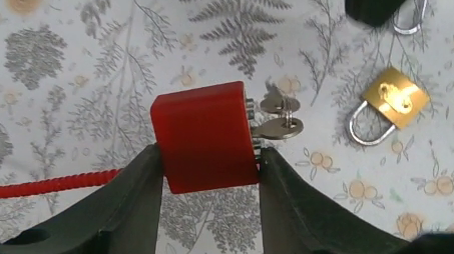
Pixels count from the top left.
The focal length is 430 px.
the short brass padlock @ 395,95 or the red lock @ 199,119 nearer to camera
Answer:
Should be the red lock.
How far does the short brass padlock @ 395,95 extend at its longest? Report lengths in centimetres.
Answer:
About 5.8 cm.
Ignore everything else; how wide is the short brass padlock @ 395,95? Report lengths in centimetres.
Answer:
Roughly 3.6 cm.
